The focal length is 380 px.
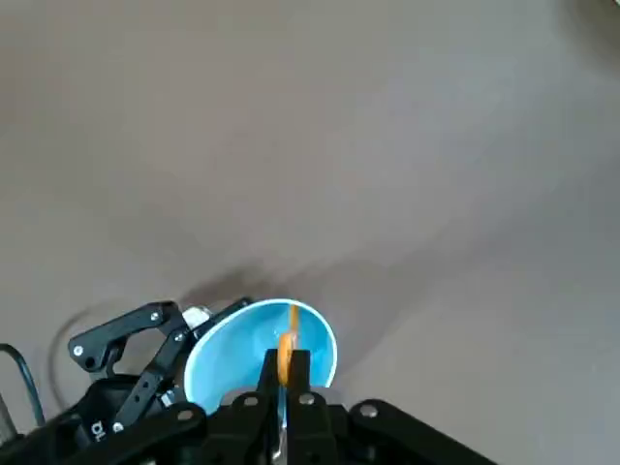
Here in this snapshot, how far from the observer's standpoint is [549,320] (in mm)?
259

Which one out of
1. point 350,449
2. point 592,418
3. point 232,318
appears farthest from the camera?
point 592,418

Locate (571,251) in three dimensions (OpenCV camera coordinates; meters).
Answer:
(0.180, 0.012, 0.258)

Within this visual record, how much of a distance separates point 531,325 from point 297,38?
0.271 meters

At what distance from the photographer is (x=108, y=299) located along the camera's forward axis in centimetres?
30.2

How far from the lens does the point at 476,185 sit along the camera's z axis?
0.875 feet

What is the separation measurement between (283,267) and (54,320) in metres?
0.198

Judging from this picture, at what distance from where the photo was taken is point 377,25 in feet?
0.911

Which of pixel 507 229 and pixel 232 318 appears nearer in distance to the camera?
pixel 232 318

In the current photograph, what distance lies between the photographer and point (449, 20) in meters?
0.271

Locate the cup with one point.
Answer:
[257, 350]

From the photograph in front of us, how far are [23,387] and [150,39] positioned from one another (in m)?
0.307

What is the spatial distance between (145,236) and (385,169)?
19.4 centimetres

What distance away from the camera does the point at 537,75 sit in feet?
0.860

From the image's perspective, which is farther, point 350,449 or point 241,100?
point 241,100

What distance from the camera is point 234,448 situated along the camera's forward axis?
0.082 metres

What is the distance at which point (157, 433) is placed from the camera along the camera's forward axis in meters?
0.095

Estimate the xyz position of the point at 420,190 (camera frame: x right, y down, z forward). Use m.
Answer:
(0.079, -0.032, 0.272)
